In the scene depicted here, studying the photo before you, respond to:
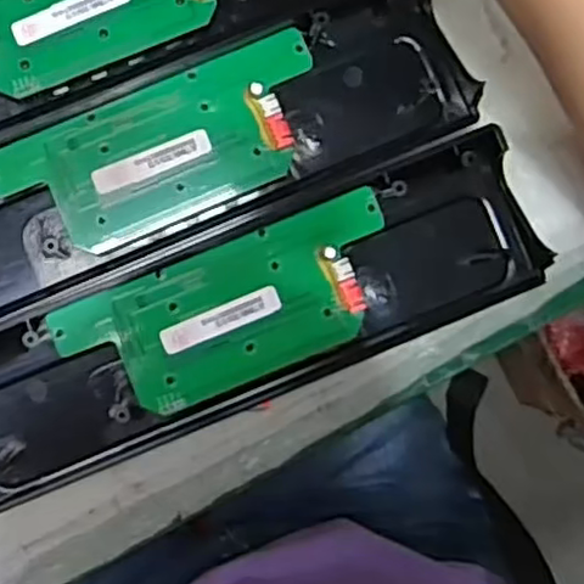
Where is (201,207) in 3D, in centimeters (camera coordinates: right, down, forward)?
(-3.7, -3.4, 31.0)

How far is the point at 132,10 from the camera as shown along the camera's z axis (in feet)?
1.002

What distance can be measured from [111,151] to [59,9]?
0.062m

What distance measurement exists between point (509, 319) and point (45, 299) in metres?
0.191

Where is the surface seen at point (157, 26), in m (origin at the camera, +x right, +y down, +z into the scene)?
(-0.055, -0.108, 0.308)

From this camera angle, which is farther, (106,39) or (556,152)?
(556,152)

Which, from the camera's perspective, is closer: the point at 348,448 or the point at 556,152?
the point at 556,152

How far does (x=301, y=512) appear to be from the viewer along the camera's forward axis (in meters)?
0.521

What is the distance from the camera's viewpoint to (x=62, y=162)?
0.300m

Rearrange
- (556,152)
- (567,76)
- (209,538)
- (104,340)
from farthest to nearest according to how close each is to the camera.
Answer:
1. (209,538)
2. (556,152)
3. (104,340)
4. (567,76)

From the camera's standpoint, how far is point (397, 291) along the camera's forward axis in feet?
1.071

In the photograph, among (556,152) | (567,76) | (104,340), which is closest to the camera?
(567,76)

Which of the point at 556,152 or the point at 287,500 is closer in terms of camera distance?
the point at 556,152

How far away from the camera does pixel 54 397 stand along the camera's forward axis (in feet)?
1.005

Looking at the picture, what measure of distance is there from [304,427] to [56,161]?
0.149m

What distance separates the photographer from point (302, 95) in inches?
12.60

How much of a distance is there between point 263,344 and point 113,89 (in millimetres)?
120

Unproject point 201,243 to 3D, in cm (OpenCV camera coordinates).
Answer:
(-3.7, -1.9, 30.9)

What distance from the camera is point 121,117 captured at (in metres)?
0.305

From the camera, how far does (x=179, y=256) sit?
12.06 inches

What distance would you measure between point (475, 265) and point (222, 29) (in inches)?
5.63

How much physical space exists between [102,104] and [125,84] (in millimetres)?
13

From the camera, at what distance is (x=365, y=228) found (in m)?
0.318
